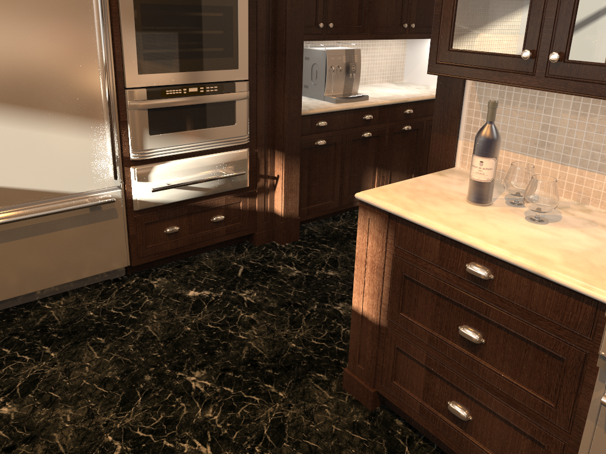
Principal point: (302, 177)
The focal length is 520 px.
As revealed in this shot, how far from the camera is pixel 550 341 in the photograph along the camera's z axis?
4.87 feet

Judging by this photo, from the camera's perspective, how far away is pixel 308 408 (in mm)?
2154

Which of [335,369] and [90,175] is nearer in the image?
[335,369]

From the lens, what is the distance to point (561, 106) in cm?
194

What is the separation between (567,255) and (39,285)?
8.21 feet

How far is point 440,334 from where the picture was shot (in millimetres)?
1820

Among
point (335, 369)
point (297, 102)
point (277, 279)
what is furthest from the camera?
point (297, 102)

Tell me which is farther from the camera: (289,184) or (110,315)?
(289,184)

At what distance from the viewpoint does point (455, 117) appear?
2.30 meters

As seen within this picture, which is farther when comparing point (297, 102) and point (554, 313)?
point (297, 102)

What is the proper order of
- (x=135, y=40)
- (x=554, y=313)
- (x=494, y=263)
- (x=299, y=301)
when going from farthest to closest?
(x=299, y=301) > (x=135, y=40) > (x=494, y=263) > (x=554, y=313)

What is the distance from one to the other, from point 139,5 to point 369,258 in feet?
5.74

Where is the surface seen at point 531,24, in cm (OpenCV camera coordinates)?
(73, -49, 168)

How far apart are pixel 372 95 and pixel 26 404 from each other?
3.11 m

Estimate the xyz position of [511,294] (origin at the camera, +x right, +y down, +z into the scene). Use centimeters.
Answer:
(62, 35, 156)

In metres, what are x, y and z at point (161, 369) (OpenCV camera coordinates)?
(-0.64, 0.86, 2.36)

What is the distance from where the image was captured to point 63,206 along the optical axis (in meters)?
2.71

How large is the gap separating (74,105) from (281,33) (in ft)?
4.21

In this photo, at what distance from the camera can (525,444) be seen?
1.62 m

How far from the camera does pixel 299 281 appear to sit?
3.14 m

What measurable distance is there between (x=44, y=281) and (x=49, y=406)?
2.67 feet

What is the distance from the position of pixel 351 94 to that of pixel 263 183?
1.04 m

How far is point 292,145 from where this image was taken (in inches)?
135
